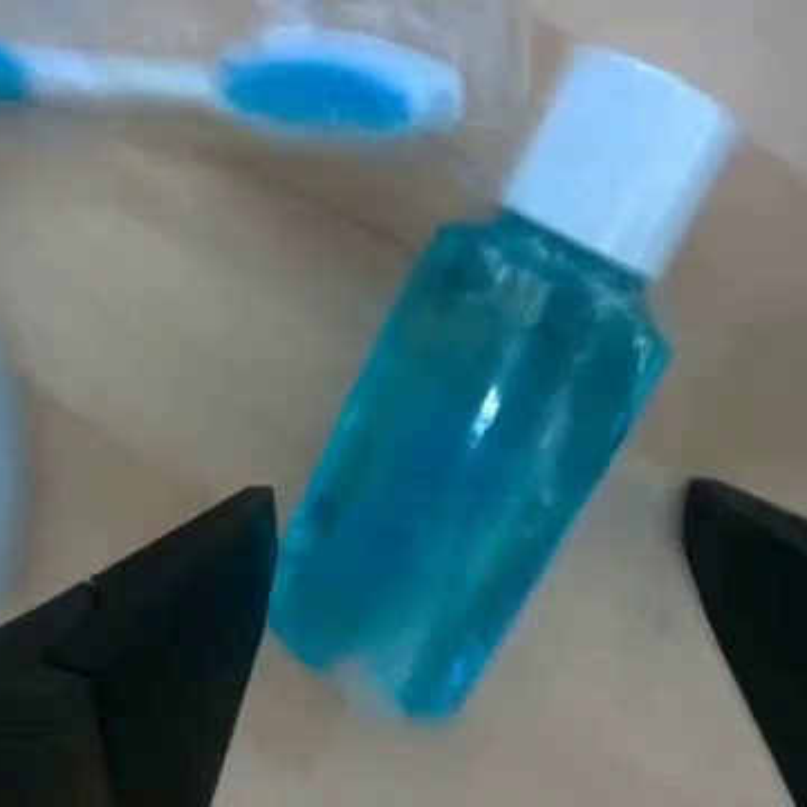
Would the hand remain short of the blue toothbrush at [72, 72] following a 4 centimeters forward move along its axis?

No.

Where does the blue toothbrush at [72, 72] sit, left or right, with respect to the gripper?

Left.

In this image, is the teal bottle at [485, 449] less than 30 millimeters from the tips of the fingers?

Yes.

